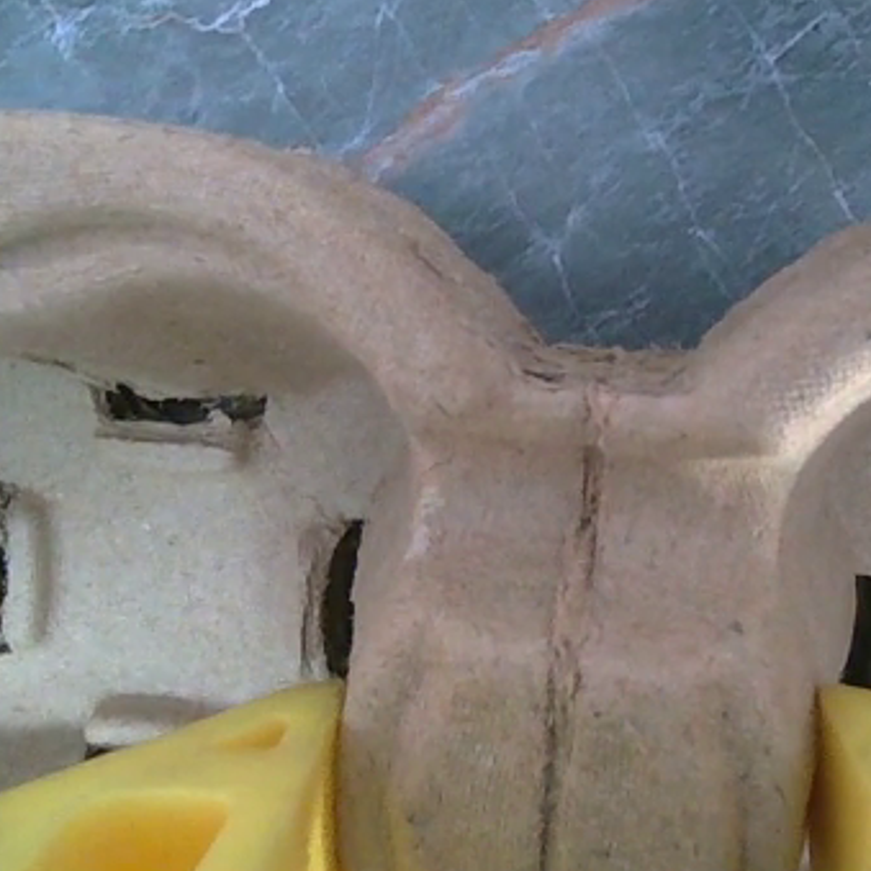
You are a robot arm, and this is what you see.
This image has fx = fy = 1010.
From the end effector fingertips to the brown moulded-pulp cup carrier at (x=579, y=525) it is 27 mm.
